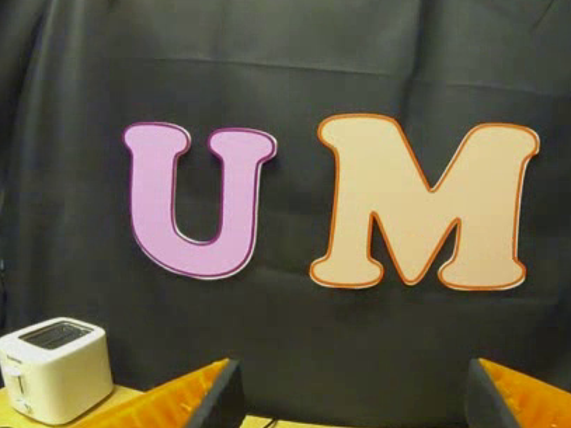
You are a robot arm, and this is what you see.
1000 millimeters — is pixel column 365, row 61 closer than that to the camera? Yes
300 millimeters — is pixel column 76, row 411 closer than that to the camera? No
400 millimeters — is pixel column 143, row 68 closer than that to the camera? No
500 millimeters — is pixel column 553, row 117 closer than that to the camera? No
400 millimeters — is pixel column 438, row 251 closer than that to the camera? No
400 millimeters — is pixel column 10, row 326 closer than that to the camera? No
